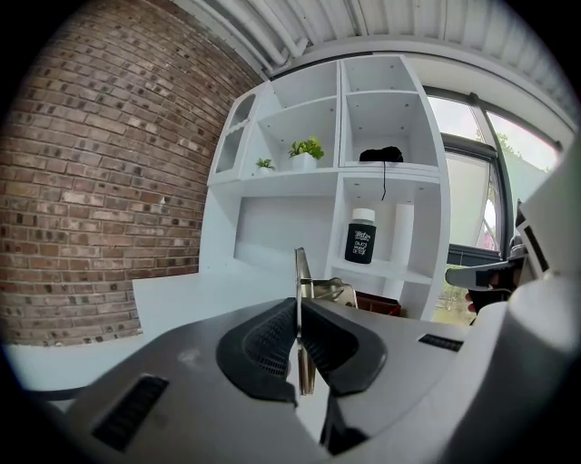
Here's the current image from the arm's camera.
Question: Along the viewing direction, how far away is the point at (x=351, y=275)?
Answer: 60.6 centimeters.

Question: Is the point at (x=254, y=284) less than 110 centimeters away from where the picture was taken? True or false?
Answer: True.

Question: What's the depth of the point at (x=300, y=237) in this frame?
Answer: 71.3 centimeters.

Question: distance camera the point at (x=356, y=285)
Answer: 59.1 centimeters.

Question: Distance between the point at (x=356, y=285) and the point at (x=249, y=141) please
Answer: 82.9 centimeters.

